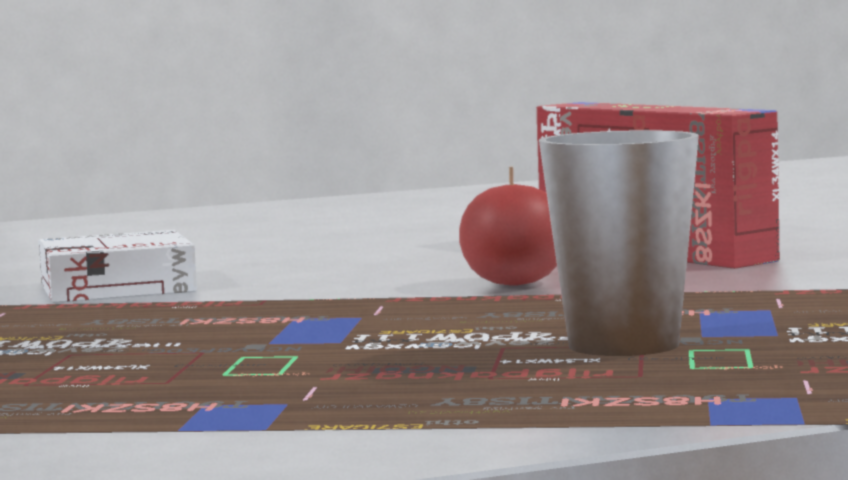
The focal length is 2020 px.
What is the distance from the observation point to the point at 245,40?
3370 millimetres

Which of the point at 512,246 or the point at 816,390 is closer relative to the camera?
the point at 816,390

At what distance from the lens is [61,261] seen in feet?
3.690

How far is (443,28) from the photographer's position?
3472mm

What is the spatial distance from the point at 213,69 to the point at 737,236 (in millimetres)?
2287

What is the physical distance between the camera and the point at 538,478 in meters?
0.717

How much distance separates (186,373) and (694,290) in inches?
12.21

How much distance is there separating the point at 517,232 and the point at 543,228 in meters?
0.015

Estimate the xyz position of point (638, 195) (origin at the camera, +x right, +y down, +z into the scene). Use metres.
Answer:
(0.095, -0.020, 0.891)

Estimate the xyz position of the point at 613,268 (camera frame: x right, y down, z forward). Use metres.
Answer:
(0.085, 0.013, 0.899)

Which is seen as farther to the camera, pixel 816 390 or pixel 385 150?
pixel 385 150

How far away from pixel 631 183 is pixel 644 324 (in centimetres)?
6.5

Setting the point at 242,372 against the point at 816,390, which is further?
the point at 242,372

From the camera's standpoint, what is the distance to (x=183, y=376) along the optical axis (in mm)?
901

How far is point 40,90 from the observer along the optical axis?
327.8 cm

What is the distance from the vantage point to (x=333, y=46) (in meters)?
3.417

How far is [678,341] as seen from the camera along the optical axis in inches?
36.41

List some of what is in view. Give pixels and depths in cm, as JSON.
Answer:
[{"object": "box", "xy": [117, 265], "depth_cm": 113.3}]
